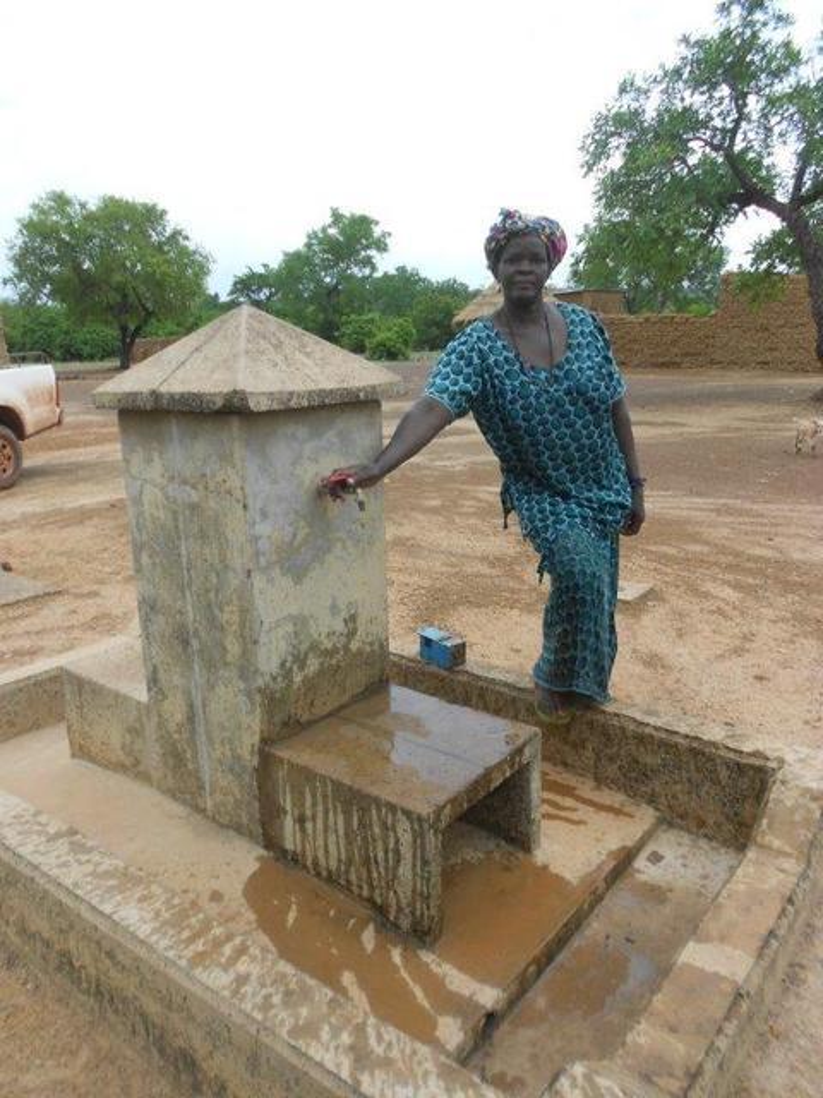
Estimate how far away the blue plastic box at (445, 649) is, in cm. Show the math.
Edge pixels: (418, 649), (466, 649)
Actual size ≈ 17.1 cm
Size in pixels = 466 − 418 = 48 px
Focal length ≈ 820 px
Distance from the camera = focal length × actual size / size in pixels = 820 × 17.1 / 48 = 292.1 cm
